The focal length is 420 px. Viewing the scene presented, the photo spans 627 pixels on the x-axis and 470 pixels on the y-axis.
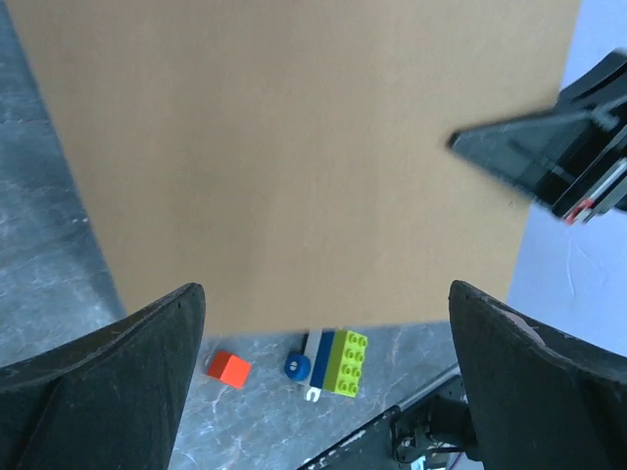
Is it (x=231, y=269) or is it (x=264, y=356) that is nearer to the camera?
(x=231, y=269)

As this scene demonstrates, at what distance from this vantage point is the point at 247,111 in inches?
9.76

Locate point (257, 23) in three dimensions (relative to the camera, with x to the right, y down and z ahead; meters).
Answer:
(-0.029, -0.112, 0.223)

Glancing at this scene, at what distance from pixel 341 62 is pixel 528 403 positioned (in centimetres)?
20.1

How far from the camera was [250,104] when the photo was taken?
246mm

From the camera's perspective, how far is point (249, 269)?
30.9 cm

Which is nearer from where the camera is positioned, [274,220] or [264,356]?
[274,220]

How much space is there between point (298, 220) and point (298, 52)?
0.11 metres

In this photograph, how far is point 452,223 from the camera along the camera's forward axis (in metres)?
0.29

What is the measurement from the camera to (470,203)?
0.29 meters

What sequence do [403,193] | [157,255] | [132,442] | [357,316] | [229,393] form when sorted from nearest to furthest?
[132,442], [403,193], [157,255], [357,316], [229,393]

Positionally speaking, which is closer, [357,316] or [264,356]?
[357,316]

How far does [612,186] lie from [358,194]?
0.15 meters

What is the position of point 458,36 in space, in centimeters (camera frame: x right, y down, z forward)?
(8.0, -11.0, 23.0)

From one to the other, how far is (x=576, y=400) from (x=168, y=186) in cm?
25.2

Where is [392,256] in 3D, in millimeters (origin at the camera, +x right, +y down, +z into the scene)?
(58, 15, 307)

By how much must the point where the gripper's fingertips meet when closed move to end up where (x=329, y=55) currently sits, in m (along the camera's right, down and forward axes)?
(0.005, -0.118, 0.084)

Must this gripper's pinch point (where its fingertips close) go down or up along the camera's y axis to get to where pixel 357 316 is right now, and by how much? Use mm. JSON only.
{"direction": "down", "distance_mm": 46}

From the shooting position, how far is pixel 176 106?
24.5cm

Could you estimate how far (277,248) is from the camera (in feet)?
0.98

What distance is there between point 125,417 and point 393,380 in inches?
21.54

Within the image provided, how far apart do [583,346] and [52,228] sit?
1.122 ft

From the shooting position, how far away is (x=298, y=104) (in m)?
0.25

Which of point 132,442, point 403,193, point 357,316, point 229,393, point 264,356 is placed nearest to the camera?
point 132,442

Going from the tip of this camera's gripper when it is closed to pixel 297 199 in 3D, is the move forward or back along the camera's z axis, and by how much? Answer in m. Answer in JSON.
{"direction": "forward", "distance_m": 0.131}

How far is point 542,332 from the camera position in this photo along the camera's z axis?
9.3cm

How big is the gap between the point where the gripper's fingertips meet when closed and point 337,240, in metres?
0.15
